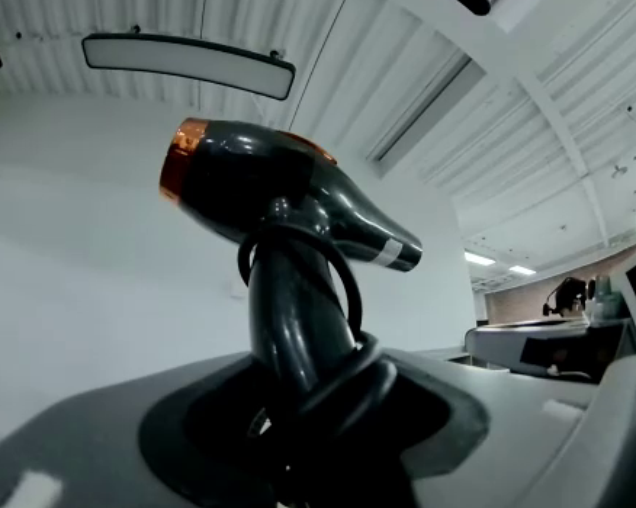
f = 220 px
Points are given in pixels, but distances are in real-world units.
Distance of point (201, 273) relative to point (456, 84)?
1986 mm.
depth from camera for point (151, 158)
1087 mm.
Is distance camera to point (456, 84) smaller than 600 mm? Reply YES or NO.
NO.
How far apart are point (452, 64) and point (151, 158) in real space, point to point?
2019 mm.
